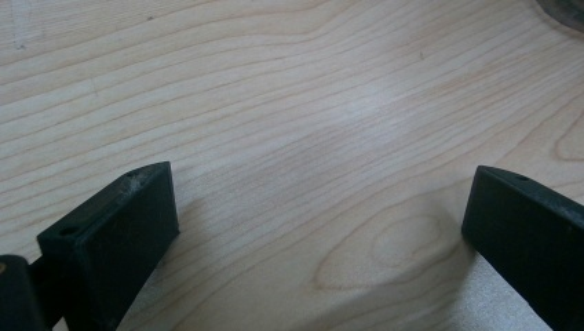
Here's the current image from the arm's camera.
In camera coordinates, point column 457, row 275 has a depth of 91 mm.
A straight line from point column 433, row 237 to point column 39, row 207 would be 130 mm long.
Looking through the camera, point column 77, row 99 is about 117 mm away.
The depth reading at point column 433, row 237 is 96 mm.
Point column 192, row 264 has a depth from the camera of 92 mm.
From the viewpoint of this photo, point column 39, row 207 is 99 mm away.
